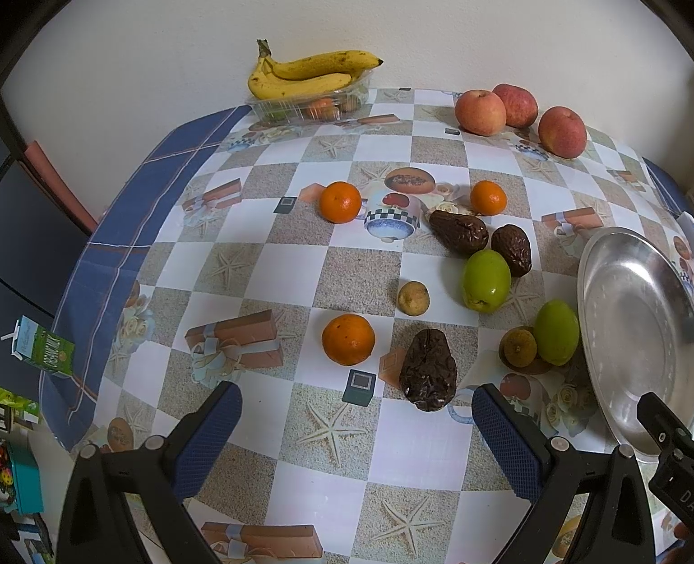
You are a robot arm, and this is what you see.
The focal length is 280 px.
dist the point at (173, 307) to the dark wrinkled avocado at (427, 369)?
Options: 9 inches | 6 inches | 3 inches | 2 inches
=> 9 inches
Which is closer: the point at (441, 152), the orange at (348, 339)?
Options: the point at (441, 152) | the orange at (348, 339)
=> the orange at (348, 339)
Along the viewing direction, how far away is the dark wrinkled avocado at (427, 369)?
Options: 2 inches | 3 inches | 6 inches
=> 6 inches
